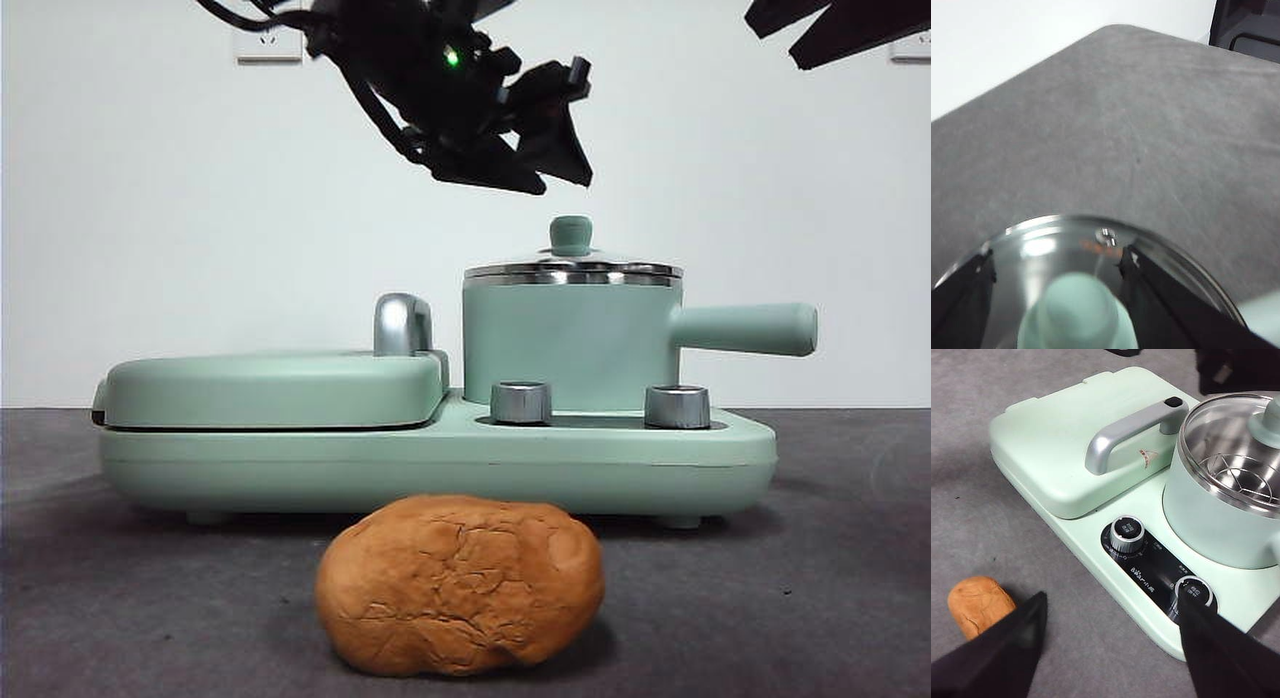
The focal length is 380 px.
(1) Lateral shift needed to align the end effector with the mint-green knob at column 1079, row 321?
Solution: 7 mm to the right
(2) Depth to the mint-green knob at column 1079, row 321, please.
Solution: 137 mm
